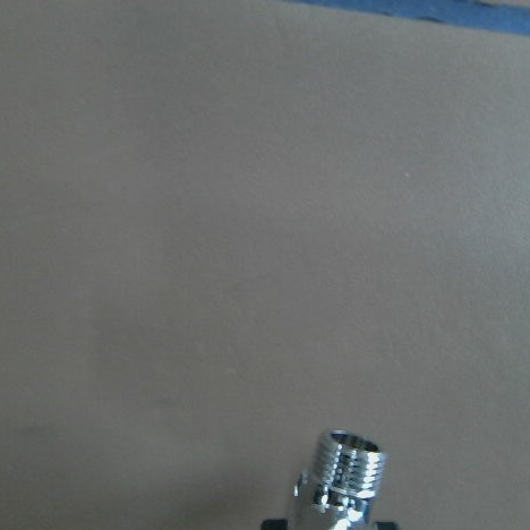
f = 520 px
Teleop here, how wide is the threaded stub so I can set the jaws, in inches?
~0.7 inches
